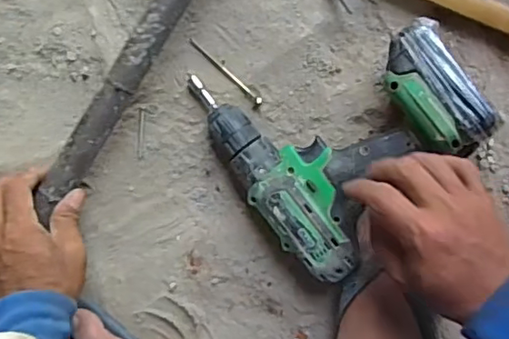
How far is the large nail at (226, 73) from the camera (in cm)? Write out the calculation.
Endpoints: (192, 38), (259, 107)
Physical size ≈ 9.4 cm
Apparent size = sqrt((259 - 192)^2 + (107 - 38)^2) = 96 px
Focal length ≈ 580 px
Depth = focal length * physical size / apparent size = 580 * 9.4 / 96 = 56.8 cm
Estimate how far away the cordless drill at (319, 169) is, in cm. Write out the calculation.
Endpoints: (246, 201), (455, 61)
Physical size ≈ 22.7 cm
Apparent size = sqrt((455 - 246)^2 + (201 - 61)^2) = 252 px
Depth = focal length * physical size / apparent size = 580 * 22.7 / 252 = 52.2 cm
